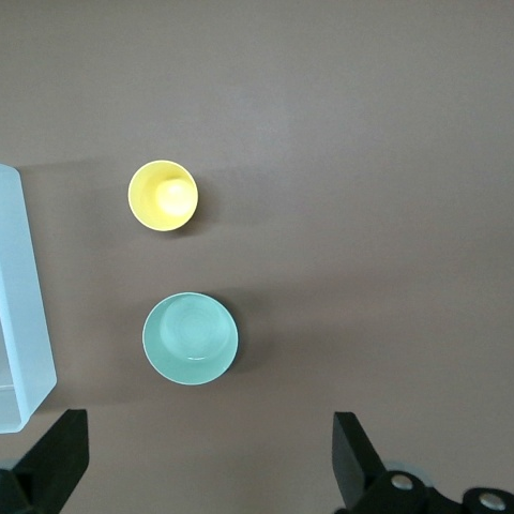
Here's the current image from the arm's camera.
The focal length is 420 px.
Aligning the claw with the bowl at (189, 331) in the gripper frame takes 2.3 in to the left and 2.6 in down.
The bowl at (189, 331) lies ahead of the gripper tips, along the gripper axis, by 15.5 in.
